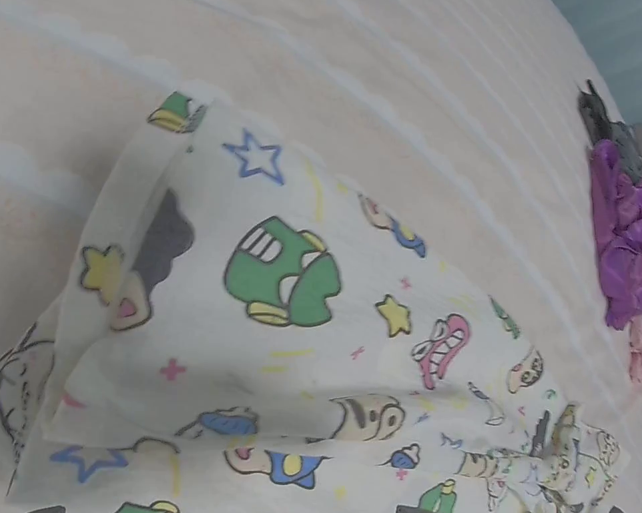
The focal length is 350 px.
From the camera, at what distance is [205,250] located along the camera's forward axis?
0.125 metres

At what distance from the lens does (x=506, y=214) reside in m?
0.296

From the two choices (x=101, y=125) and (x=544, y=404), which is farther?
(x=544, y=404)

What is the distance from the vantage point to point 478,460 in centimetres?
18.3

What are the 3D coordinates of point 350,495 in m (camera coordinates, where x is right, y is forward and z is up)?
(0.021, 0.149, -0.117)

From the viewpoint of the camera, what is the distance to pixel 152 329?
0.357 feet

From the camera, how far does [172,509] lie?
0.099 metres

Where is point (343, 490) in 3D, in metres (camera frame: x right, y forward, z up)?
(0.017, 0.147, -0.113)

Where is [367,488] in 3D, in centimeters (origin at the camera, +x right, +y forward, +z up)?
(3.0, 15.6, -11.7)

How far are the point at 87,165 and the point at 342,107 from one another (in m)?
0.145

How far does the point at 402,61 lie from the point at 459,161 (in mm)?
85

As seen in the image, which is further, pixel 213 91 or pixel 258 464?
pixel 213 91

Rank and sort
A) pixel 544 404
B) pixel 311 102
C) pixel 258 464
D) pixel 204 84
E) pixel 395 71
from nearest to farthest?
pixel 258 464
pixel 204 84
pixel 311 102
pixel 395 71
pixel 544 404

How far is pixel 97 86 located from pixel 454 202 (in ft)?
0.744

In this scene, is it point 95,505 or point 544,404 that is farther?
point 544,404

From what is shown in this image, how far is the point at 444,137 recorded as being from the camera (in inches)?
10.42

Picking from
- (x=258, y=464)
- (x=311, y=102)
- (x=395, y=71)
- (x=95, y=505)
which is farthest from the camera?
(x=395, y=71)

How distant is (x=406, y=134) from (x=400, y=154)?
2.1 cm

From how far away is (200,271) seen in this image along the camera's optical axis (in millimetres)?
123

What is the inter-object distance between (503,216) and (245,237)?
0.242 m

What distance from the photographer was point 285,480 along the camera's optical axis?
13.1 cm

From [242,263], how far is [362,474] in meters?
0.123

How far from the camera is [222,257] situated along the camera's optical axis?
12.9cm
